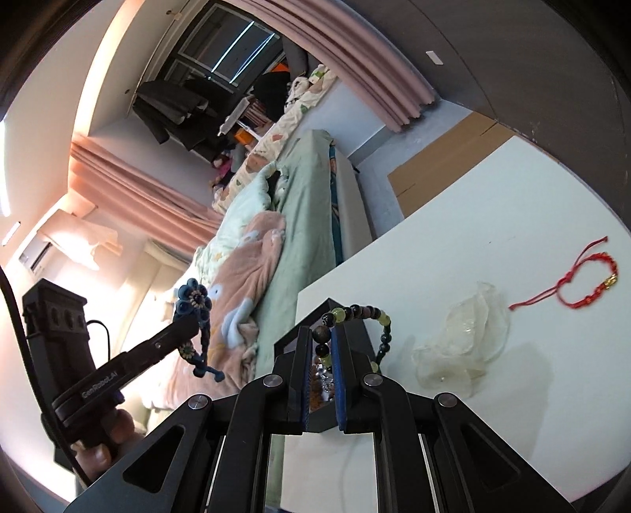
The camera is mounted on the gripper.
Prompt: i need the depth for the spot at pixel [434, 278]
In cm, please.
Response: I'd estimate 23.6 cm.

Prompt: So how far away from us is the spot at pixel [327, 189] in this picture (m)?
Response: That's 0.899 m.

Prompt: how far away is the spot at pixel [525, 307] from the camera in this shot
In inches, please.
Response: 5.6 in from the camera.

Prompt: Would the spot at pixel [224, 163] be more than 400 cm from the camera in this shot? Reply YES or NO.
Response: NO

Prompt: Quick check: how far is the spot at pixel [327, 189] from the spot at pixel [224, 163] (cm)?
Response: They're about 197.9 cm apart.

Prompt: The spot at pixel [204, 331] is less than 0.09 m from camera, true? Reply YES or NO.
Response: NO

